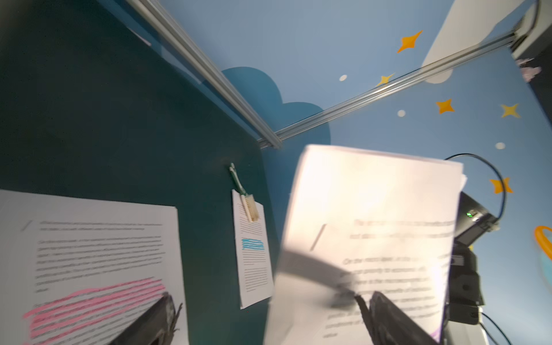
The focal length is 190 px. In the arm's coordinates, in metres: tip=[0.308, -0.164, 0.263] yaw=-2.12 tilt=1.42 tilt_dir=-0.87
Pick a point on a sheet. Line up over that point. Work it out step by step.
Sheet: pixel (90, 259)
Where the gripper would land: (23, 335)
Error right in the image ≈ 0.014 m
Error up in the image ≈ 0.072 m
Image right, in the arm's axes = (cos(yaw), sin(yaw)) = (cos(-2.12), sin(-2.12)) = (-0.522, -0.853)
Image up, in the arm's axes = (-sin(yaw), cos(yaw)) = (0.853, -0.522)
Move = error right × image right + error up × image up = 0.014 × (-0.522, -0.853) + 0.072 × (0.853, -0.522) = (0.054, -0.050) m
New position = tip + move = (0.308, -0.164) + (0.054, -0.050) = (0.362, -0.214) m
Distance to move = √(0.054² + (-0.050)²) = 0.074 m
Lined up before moving (within 0.02 m)? 0.074 ≥ 0.02, so no
